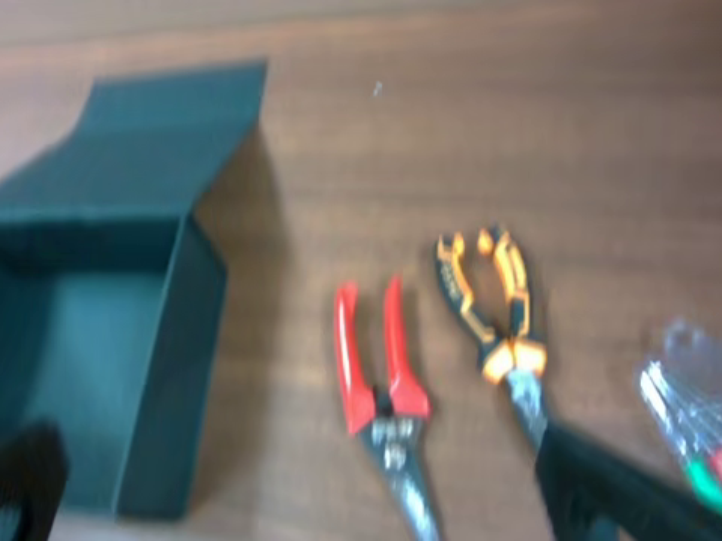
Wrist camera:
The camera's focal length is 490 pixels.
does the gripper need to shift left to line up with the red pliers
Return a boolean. False
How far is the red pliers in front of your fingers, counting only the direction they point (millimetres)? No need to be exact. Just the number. 164
